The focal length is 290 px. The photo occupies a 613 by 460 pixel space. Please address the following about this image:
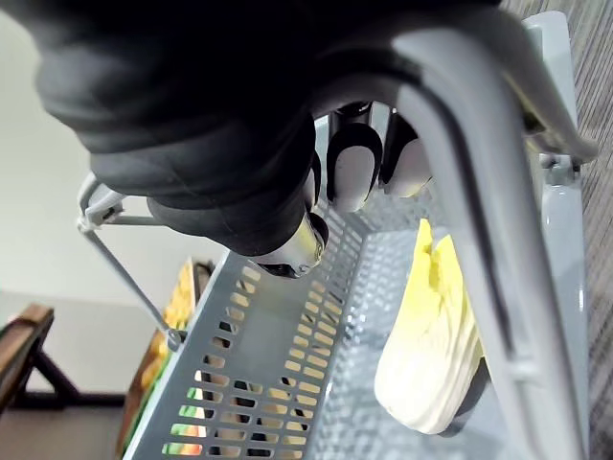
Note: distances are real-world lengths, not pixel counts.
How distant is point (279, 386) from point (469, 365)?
0.184 m

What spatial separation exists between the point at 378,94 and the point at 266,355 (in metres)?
0.281

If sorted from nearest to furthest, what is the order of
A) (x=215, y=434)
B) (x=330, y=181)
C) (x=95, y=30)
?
(x=95, y=30) → (x=330, y=181) → (x=215, y=434)

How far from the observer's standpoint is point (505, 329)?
6.9 cm

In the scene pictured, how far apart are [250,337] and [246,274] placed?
0.211 feet

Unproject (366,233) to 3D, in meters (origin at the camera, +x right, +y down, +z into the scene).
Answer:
(0.090, -0.011, 0.384)

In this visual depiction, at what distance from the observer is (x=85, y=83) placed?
0.148 feet

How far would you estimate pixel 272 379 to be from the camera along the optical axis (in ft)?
0.985

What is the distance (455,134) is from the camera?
5.5cm

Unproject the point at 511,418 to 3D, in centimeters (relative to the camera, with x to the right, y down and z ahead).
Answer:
(6.1, 5.0, 8.1)

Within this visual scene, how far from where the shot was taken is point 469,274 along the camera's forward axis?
0.068m

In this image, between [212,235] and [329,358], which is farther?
[329,358]

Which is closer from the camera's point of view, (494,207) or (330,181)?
(494,207)

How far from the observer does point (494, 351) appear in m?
0.074

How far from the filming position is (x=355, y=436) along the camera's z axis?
29.6 cm

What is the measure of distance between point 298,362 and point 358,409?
0.079 metres

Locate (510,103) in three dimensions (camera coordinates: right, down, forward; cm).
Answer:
(3.8, -2.5, 5.2)

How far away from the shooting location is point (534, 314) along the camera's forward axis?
6.5 cm

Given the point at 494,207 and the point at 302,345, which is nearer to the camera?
the point at 494,207

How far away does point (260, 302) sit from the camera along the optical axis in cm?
29.0

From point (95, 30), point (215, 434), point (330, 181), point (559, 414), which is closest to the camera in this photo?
point (95, 30)

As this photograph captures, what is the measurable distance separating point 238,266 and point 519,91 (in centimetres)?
24.4

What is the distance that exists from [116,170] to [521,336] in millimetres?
97
